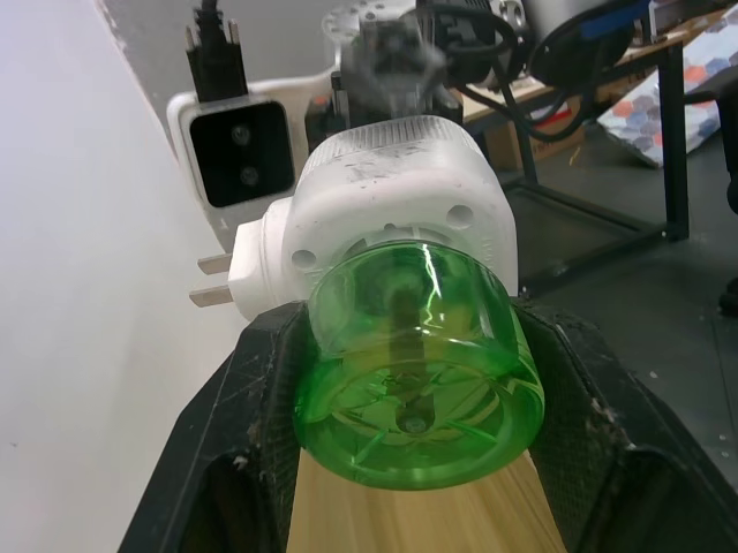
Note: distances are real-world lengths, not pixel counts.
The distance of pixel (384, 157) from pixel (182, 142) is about 0.10 m.
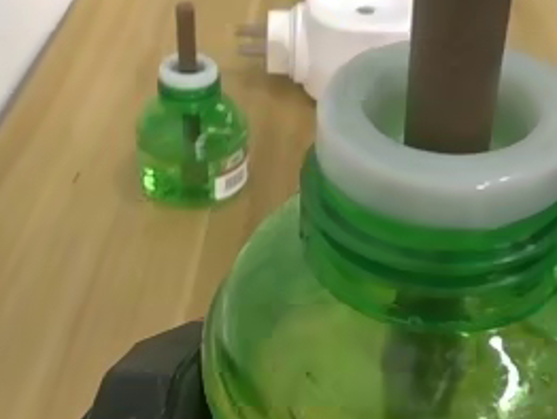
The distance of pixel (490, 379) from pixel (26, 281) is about 0.26 m.
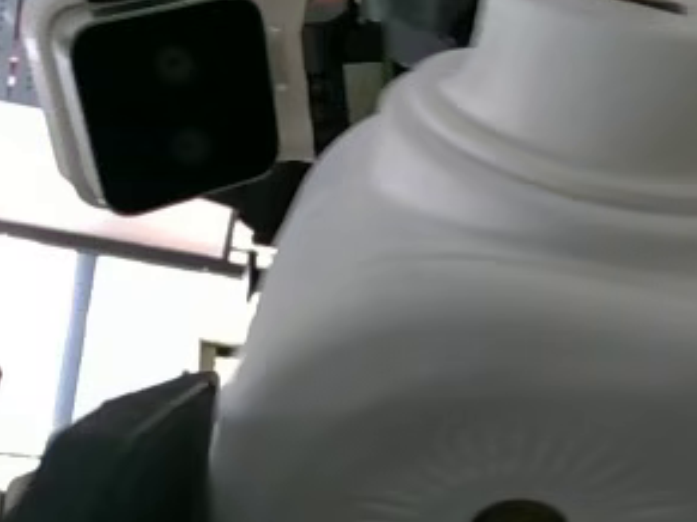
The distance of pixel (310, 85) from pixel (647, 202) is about 0.14 m.
